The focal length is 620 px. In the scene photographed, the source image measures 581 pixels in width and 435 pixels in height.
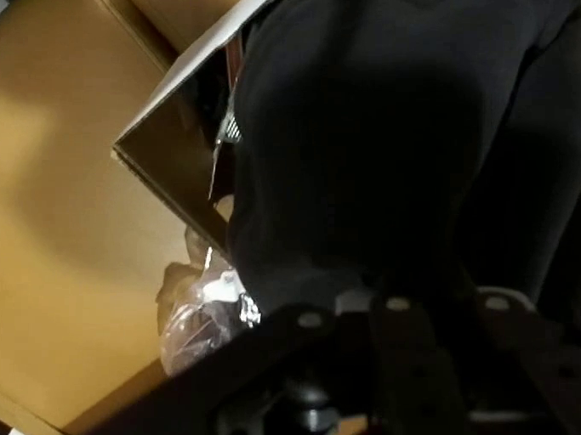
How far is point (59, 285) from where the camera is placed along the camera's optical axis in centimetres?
81.6

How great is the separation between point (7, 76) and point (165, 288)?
31.7 centimetres

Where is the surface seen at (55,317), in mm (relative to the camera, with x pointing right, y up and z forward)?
(-311, -133, 833)

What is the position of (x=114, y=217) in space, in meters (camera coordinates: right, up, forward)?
(-0.219, -0.001, 0.781)

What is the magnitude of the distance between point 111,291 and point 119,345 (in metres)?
0.08

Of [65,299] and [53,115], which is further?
[65,299]

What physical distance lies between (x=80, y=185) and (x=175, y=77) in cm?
33.8

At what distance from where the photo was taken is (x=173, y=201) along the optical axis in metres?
0.51

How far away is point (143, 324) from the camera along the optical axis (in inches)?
32.93

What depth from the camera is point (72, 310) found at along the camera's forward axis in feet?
2.72

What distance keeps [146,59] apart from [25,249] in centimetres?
29.0

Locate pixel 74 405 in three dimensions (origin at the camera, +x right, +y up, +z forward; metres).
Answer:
(-0.309, -0.270, 0.898)

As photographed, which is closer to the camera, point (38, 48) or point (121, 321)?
point (38, 48)

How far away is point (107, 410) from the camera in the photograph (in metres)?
0.91

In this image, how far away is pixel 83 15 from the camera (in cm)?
72.5

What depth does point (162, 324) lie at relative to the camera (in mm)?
812

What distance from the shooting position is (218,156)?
612mm

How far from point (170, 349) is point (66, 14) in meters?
0.41

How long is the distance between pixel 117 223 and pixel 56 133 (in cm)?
12.9

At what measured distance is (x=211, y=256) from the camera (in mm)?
682
